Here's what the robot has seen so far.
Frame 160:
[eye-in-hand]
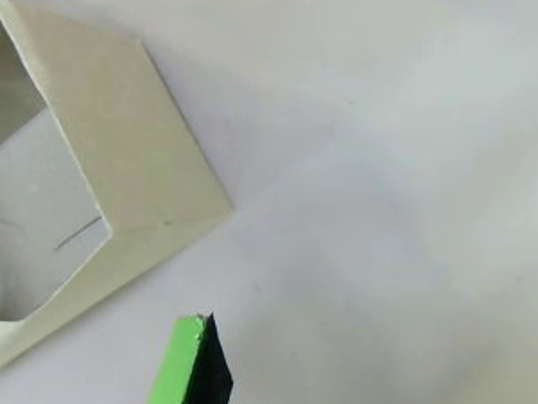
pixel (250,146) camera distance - 25.4 cm.
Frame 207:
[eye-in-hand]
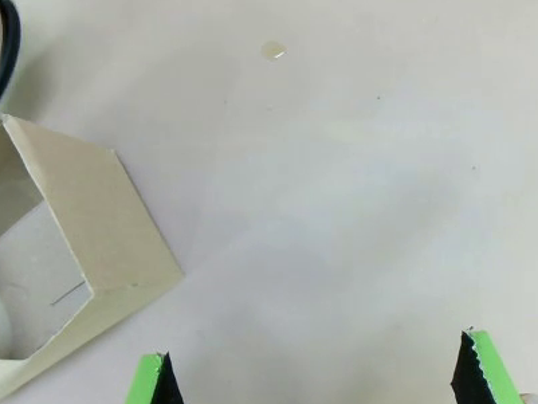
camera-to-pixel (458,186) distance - 23.0 cm.
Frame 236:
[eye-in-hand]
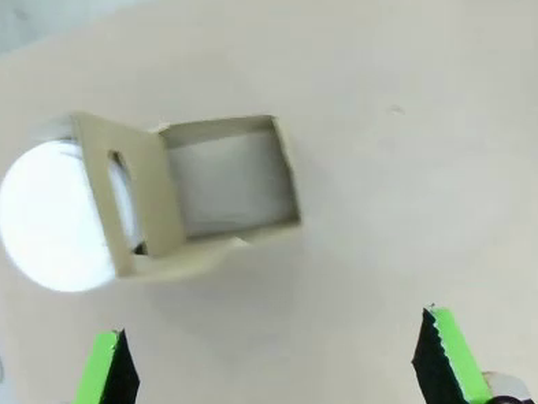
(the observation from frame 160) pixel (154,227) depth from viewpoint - 19.3 cm.
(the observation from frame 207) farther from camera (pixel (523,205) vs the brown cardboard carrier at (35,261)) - The brown cardboard carrier at (35,261).
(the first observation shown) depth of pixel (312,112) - 24.6 cm.
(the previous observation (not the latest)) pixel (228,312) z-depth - 24.4 cm.
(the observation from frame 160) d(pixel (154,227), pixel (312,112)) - 8.5 cm.
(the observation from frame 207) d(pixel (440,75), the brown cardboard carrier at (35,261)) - 25.3 cm.
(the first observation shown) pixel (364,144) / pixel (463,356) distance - 8.8 cm.
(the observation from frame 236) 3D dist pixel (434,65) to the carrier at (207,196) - 24.3 cm.
